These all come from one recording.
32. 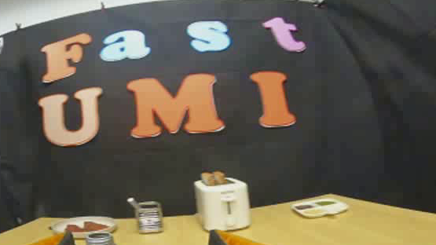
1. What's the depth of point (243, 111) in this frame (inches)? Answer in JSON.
{"estimate_in": 34.6}
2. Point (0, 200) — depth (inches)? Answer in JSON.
{"estimate_in": 24.5}
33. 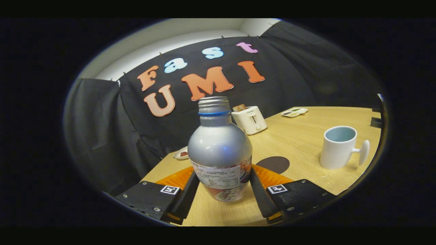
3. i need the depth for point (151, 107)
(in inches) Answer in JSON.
{"estimate_in": 26.8}
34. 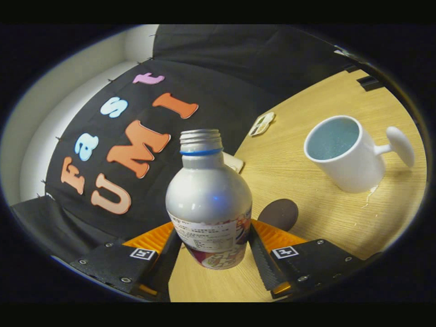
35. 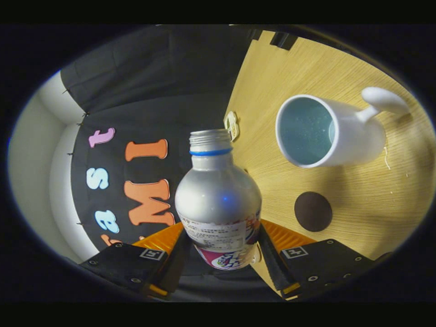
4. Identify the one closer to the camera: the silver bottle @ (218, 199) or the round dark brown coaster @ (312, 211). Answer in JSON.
{"estimate": "silver bottle"}
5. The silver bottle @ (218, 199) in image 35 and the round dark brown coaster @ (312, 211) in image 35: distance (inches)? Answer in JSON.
{"estimate_in": 6.1}
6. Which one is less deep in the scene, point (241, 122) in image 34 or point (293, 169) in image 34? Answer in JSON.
{"estimate": "point (293, 169) in image 34"}
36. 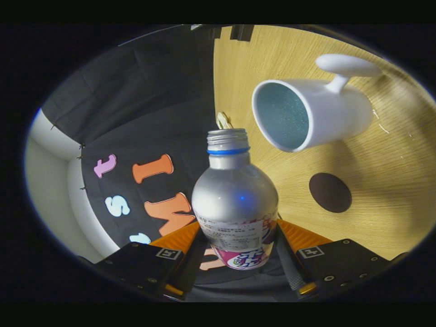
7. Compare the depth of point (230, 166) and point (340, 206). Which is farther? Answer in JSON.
{"estimate": "point (340, 206)"}
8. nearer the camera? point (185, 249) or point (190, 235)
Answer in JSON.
{"estimate": "point (185, 249)"}
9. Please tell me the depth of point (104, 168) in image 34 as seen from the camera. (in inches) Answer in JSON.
{"estimate_in": 22.9}
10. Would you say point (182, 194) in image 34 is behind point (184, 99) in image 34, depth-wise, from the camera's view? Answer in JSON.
{"estimate": false}
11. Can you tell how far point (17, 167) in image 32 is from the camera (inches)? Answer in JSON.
{"estimate_in": 27.4}
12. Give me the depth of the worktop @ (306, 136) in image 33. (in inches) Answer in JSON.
{"estimate_in": 10.1}
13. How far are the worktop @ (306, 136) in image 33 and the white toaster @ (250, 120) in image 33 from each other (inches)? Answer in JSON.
{"estimate_in": 10.0}
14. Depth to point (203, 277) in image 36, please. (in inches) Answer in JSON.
{"estimate_in": 22.2}
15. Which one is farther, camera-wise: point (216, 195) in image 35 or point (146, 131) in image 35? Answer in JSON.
{"estimate": "point (146, 131) in image 35"}
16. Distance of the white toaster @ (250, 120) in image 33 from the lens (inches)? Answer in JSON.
{"estimate_in": 18.4}
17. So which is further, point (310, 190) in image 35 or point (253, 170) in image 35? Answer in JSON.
{"estimate": "point (253, 170) in image 35"}
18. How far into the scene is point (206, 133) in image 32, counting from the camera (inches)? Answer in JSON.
{"estimate_in": 33.2}
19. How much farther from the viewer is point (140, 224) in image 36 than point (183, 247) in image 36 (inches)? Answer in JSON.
{"estimate_in": 21.3}
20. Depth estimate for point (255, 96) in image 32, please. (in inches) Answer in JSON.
{"estimate_in": 35.4}
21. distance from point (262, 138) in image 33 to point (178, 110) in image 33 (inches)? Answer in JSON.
{"estimate_in": 22.1}
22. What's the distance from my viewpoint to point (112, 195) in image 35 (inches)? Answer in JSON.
{"estimate_in": 23.3}
